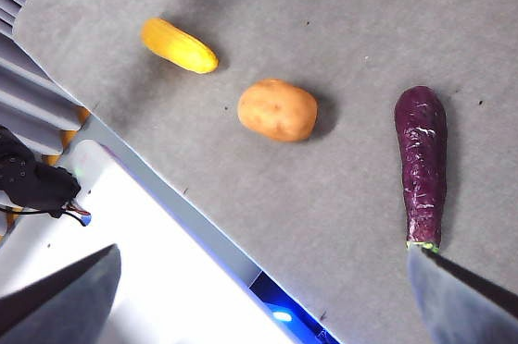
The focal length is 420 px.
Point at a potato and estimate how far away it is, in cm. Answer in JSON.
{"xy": [276, 109], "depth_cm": 42.0}
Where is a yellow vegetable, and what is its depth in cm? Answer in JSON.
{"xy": [175, 45], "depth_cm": 52.6}
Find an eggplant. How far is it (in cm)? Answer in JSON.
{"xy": [421, 116], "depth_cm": 37.3}
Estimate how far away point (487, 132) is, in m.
0.383
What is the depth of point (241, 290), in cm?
44.1
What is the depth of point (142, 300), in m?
0.491
